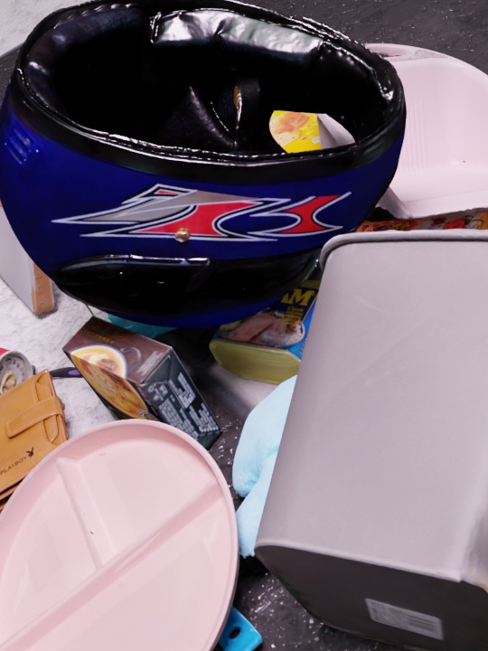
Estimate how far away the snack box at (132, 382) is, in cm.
71.4
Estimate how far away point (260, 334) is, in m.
0.72
